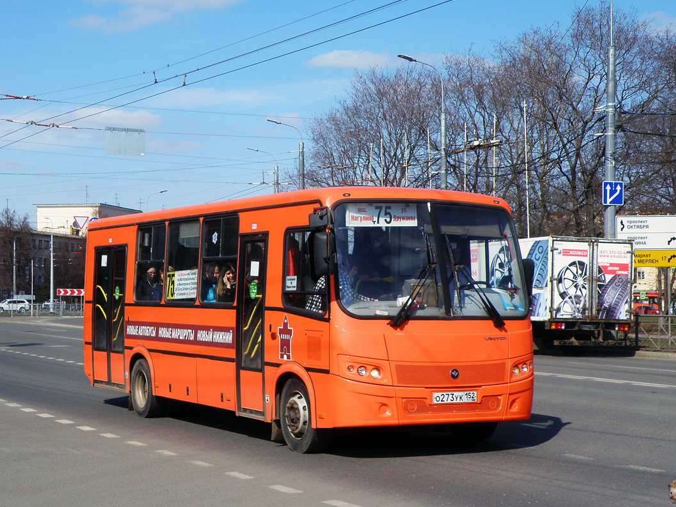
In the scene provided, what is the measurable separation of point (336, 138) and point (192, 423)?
39985 mm

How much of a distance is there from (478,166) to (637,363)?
20872 mm

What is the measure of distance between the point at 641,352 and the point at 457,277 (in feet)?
56.8

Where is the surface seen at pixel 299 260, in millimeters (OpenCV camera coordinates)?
(-386, 68, 8522)

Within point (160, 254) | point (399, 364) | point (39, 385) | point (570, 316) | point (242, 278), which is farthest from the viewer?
point (570, 316)

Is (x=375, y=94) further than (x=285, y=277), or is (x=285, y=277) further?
(x=375, y=94)

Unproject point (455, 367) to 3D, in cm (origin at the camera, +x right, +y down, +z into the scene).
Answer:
(111, 107, 796)

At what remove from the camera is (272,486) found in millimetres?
6912

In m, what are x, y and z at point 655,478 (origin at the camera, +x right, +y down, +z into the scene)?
(2.63, 1.86, 7.01)

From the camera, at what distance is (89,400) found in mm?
13430

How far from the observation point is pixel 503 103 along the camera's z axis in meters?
41.3

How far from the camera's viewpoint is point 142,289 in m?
11.7

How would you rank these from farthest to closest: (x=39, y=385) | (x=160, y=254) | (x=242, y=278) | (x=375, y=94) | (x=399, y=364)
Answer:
(x=375, y=94), (x=39, y=385), (x=160, y=254), (x=242, y=278), (x=399, y=364)

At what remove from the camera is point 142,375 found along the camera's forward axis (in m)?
11.7

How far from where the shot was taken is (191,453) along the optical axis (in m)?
8.62

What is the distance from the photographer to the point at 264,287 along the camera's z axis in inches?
357

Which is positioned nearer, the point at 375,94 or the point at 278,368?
the point at 278,368

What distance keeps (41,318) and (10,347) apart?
101 ft

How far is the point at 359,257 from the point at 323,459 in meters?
1.97

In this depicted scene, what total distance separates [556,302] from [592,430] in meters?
13.5

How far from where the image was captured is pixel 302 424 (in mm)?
8374

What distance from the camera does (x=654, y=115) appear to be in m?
35.2

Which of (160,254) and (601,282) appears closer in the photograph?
(160,254)
